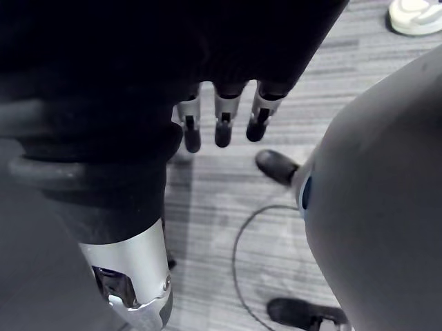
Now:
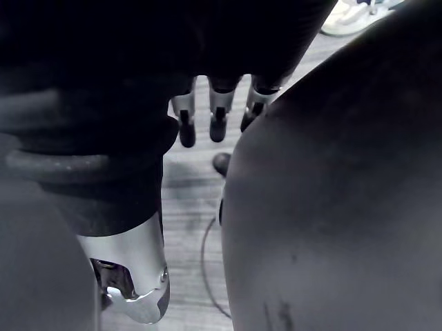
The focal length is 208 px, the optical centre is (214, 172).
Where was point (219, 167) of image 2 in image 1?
[262, 164]
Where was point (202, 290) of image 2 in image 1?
[230, 289]
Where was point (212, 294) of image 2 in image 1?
[241, 294]
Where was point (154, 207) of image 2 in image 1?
on the gripper
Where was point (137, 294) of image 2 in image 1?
on the gripper
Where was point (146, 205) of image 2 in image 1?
on the gripper
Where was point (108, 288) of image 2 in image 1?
on the gripper
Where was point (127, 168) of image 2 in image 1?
on the gripper
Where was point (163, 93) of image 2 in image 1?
on the gripper
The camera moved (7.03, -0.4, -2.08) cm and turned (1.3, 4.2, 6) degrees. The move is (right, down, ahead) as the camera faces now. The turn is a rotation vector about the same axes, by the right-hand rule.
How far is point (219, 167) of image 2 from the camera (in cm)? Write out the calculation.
In image 1: (262, 164)
Lens distortion: small
Without the rotation = (262, 164) rotated by (-1.3, -4.2, -6) degrees = (245, 165)
Disparity in x = 245 - 219 = 26 px
Pixels from centre = 245 - 214 = 31 px
Depth = (focal length * move right - pixels from centre * move ahead) / disparity = (208 * 7.03 - 31 * (-2.08)) / 26 = (1462.24 - (-64.48)) / 26 = 1526.72 / 26 = 58.7 cm
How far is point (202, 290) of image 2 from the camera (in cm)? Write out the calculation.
In image 1: (230, 289)
Lens distortion: small
Without the rotation = (230, 289) rotated by (-1.3, -4.2, -6) degrees = (227, 293)
Disparity in x = 227 - 202 = 25 px
Pixels from centre = 227 - 214 = 13 px
Depth = (focal length * move right - pixels from centre * move ahead) / disparity = (208 * 7.03 - 13 * (-2.08)) / 25 = (1462.24 - (-27.04)) / 25 = 1489.28 / 25 = 59.6 cm
